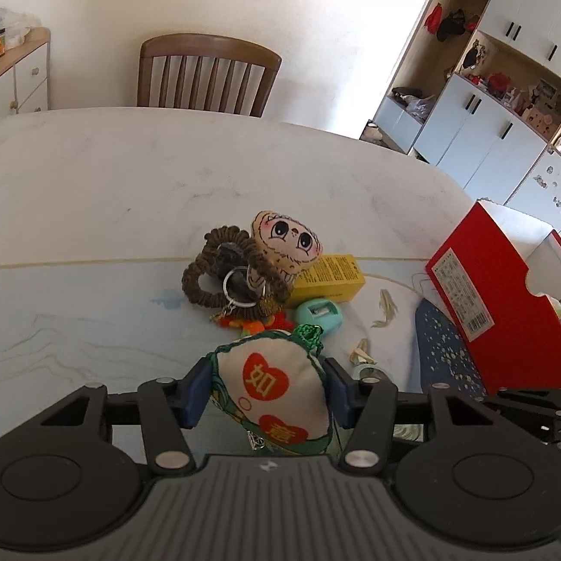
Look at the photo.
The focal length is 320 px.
Between the wooden chair at (211,47) and the yellow box at (332,276), the one that lies farther from the camera is the wooden chair.
The breadth of the plush doll keychain at (284,246) is about 2.8 in.
Looking through the camera, the open red box at (500,302) is about 10.3 in away.
Of the white-and-green sachet charm at (271,389) and the teal pencil sharpener at (319,313), the one in front from the camera's view is the white-and-green sachet charm.
